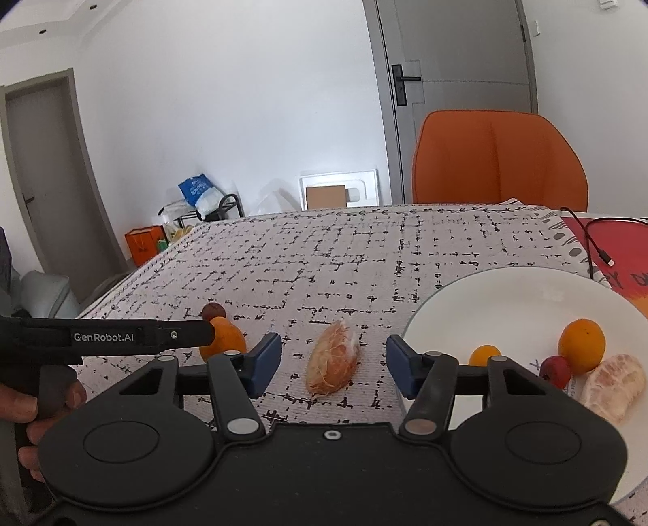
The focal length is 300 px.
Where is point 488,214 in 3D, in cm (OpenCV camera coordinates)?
(23.8, -8.1, 41.5)

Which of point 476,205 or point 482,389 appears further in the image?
point 476,205

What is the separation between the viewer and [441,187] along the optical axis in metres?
0.631

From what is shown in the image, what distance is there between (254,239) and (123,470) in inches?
17.64

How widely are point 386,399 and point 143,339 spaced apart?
0.158 metres

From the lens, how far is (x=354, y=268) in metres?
0.332

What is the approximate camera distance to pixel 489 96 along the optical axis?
1250 mm

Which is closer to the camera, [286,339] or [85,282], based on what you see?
[286,339]

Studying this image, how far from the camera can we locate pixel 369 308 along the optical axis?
274 millimetres

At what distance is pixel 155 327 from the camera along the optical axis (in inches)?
6.15

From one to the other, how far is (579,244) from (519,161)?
1.464 feet

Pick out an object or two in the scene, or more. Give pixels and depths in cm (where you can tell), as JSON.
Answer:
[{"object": "white plate", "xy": [506, 299], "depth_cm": 21.5}, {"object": "red fruit", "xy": [555, 370], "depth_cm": 14.4}, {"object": "orange chair", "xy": [498, 158], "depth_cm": 64.4}, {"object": "black cable", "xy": [599, 247]}]

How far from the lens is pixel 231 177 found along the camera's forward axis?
6.185 ft

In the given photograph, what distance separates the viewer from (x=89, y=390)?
0.213 m

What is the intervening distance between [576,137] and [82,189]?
3.361 metres

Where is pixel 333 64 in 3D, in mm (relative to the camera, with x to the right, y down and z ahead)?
(6, -1109, 1387)

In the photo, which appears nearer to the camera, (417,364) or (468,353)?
(417,364)

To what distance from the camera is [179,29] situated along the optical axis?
1.370 metres
